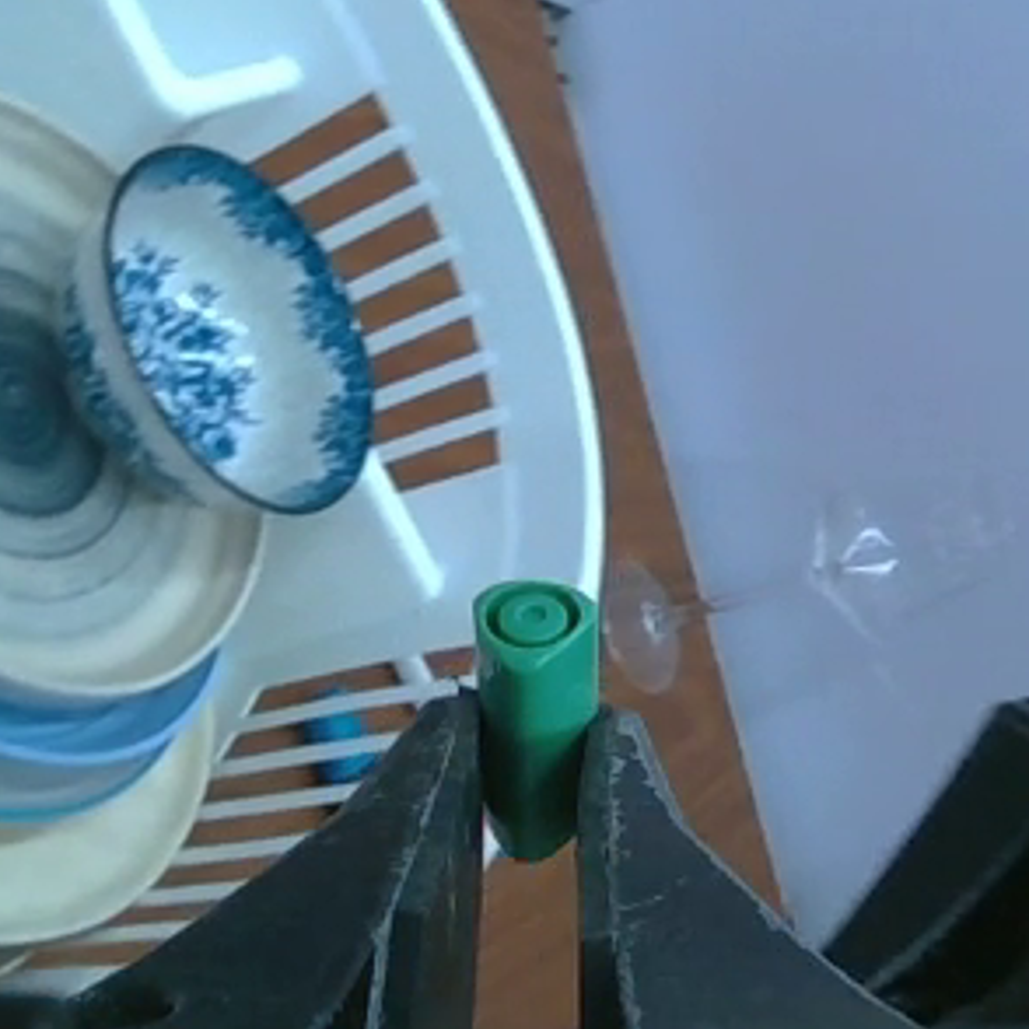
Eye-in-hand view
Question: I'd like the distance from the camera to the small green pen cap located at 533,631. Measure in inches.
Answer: 5.3 in

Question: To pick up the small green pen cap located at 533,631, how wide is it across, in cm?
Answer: 1.1 cm

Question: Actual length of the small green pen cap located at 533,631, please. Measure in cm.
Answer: 2.9 cm

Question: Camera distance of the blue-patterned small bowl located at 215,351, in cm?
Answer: 46.4 cm

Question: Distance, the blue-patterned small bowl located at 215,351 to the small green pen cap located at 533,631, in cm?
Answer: 35.8 cm

